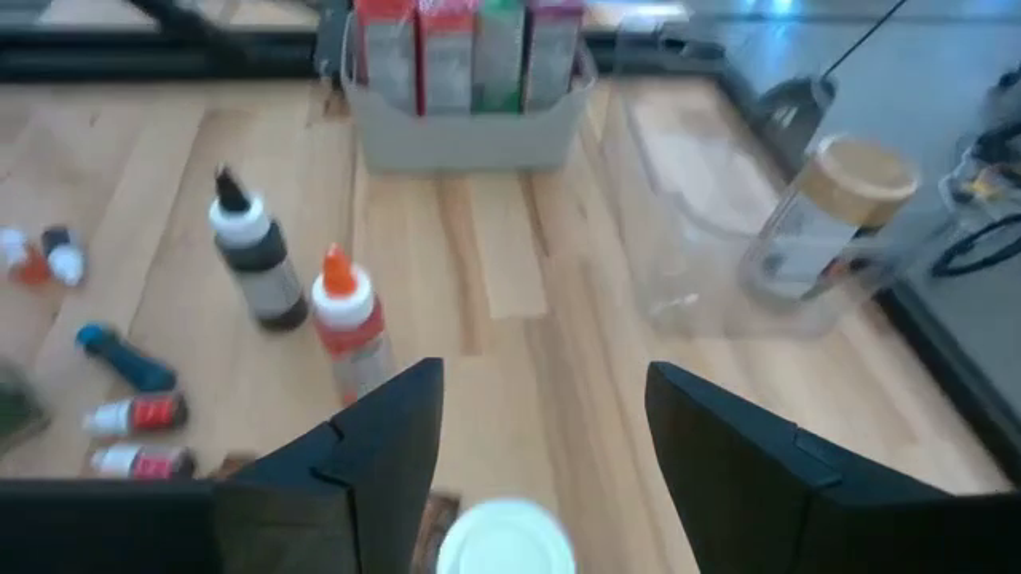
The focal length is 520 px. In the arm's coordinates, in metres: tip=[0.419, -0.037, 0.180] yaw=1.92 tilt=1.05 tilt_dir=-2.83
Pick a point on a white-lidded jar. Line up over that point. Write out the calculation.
White-lidded jar: at (506, 539)
Where the gripper would land: (520, 507)
Error right in the image ≈ -0.005 m
Error up in the image ≈ -0.010 m
Image right, in the arm's axes = (cos(yaw), sin(yaw)) = (cos(1.92), sin(1.92)) = (-0.342, 0.940)
Image up, in the arm's axes = (-sin(yaw), cos(yaw)) = (-0.940, -0.342)
Move = error right · image right + error up · image up = -0.005 · (-0.342, 0.940) + (-0.010) · (-0.940, -0.342) = (0.011, -0.001) m
Target = tip + move = (0.419, -0.037) + (0.011, -0.001) = (0.430, -0.038) m
Distance to move = √(0.011² + (-0.001)²) = 0.011 m
Lined up before the move (within 0.02 m)? 0.011 < 0.02, so yes
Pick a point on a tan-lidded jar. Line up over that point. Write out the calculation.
Tan-lidded jar: at (822, 216)
Where the gripper would land: (520, 507)
Error right in the image ≈ 0.186 m
Error up in the image ≈ 0.174 m
Image right, in the arm's axes = (cos(yaw), sin(yaw)) = (cos(1.92), sin(1.92)) = (-0.342, 0.940)
Image up, in the arm's axes = (-sin(yaw), cos(yaw)) = (-0.940, -0.342)
Move = error right · image right + error up · image up = 0.186 · (-0.342, 0.940) + 0.174 · (-0.940, -0.342) = (-0.227, 0.115) m
Target = tip + move = (0.419, -0.037) + (-0.227, 0.115) = (0.192, 0.078) m
Distance to move = √((-0.227)² + 0.115²) = 0.254 m
Lined up before the move (within 0.02 m)? 0.254 ≥ 0.02, so no
